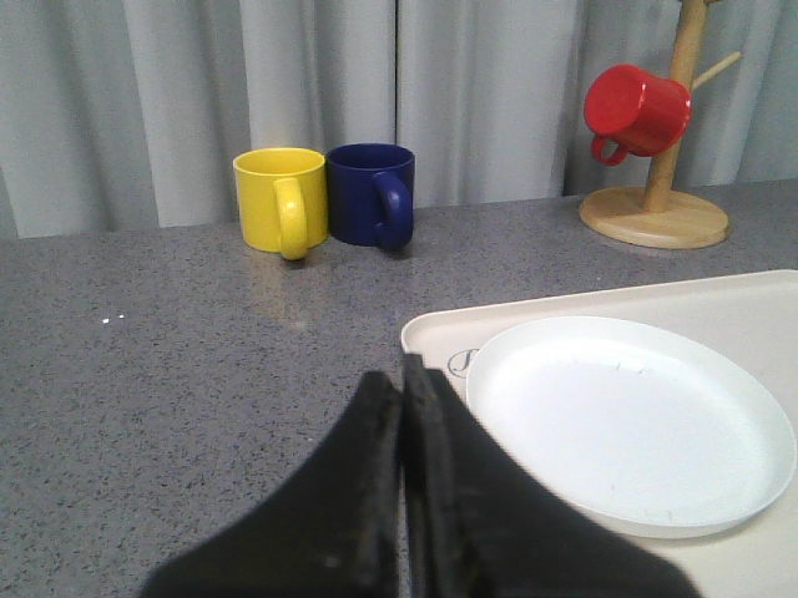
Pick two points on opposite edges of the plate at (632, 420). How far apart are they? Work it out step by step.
Real size ~ 18.2 cm
Edge pixels: (501, 333), (763, 508)
Size in pixels = sqrt((763 - 501)**2 + (508 - 333)**2) = 315 px
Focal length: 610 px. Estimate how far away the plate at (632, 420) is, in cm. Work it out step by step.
Distance = focal length * real size / size in pixels = 610 * 18.2 / 315 = 35.2 cm
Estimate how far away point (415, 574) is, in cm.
9.8
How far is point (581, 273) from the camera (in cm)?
55.4
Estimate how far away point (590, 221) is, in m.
0.64
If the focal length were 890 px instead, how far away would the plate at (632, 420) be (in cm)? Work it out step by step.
Distance = focal length * real size / size in pixels = 890 * 18.2 / 315 = 51.4 cm
